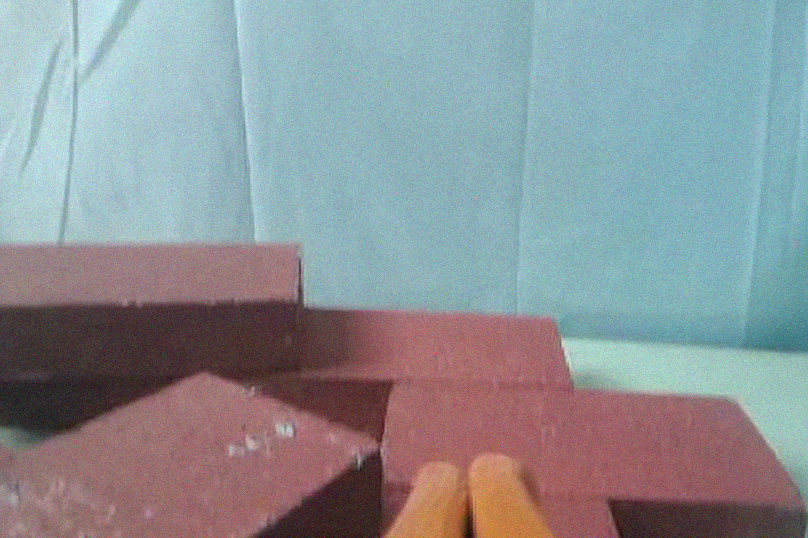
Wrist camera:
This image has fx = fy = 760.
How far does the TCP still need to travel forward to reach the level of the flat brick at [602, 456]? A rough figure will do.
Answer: about 27 cm
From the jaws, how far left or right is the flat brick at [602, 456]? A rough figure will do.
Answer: right 7 cm
